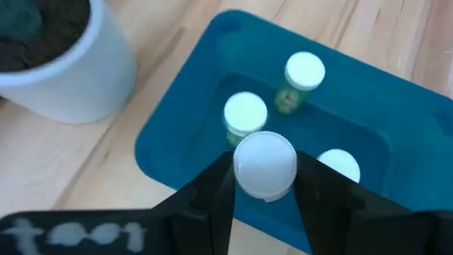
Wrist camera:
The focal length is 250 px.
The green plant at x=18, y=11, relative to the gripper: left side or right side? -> Left!
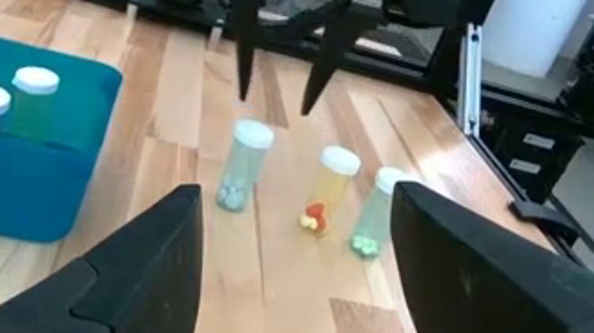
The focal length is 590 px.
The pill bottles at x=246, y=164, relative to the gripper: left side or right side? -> Left!
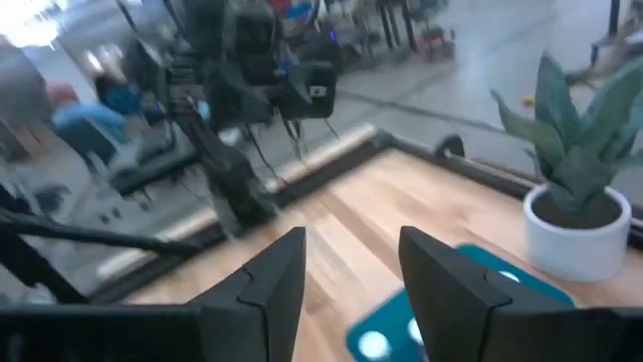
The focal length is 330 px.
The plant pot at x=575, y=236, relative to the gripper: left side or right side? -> Right!
